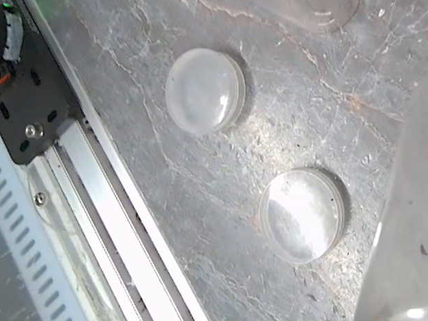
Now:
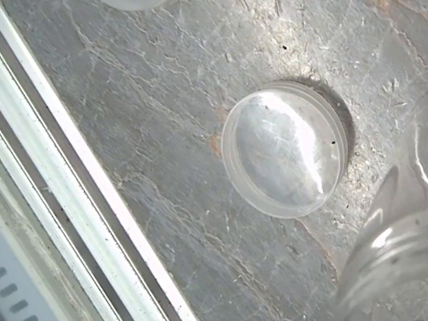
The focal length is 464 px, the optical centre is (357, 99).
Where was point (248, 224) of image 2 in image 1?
[278, 281]
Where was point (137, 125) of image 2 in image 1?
[200, 217]
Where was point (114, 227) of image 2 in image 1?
[179, 304]
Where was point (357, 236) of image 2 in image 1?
[358, 280]
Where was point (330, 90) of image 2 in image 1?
[329, 169]
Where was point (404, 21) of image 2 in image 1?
[369, 116]
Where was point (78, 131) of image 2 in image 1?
[158, 230]
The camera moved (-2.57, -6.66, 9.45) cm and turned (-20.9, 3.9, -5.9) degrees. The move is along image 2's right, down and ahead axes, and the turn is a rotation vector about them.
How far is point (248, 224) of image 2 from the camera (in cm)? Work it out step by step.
Match in image 1: (278, 281)
Lens distortion: small, but non-square pixels can throw off triangulation
Depth: about 22.4 cm
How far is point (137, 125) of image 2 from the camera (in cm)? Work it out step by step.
Match in image 1: (200, 217)
Lens distortion: small, but non-square pixels can throw off triangulation
Depth: about 22.6 cm
